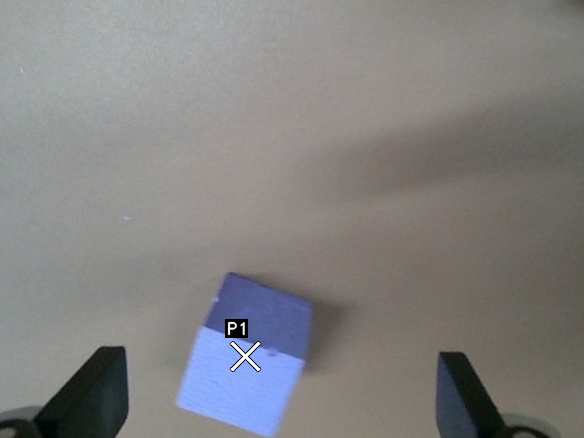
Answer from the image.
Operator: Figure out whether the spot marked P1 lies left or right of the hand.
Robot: left
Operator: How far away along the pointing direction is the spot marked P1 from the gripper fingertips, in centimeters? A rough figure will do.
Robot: 12 cm
